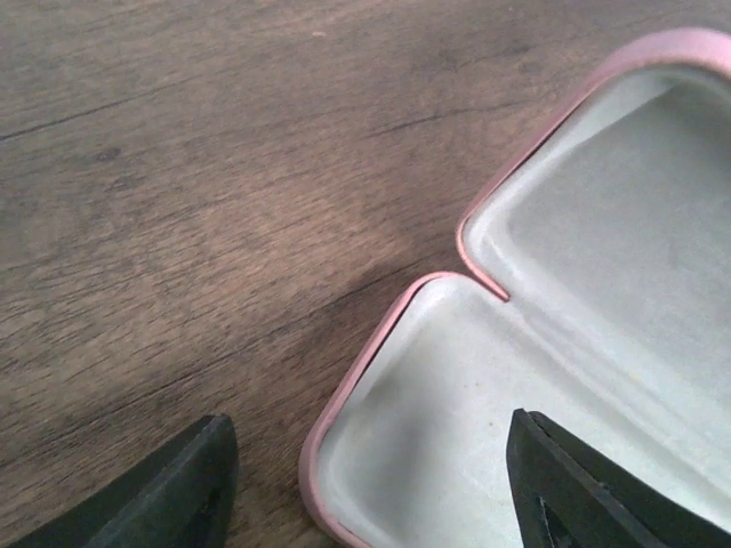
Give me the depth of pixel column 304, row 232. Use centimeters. 12.6 cm.
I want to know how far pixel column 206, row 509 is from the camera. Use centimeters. 8.1 cm.
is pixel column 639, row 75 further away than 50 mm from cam Yep.
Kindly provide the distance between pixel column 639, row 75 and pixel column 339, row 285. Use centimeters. 8.1 cm.
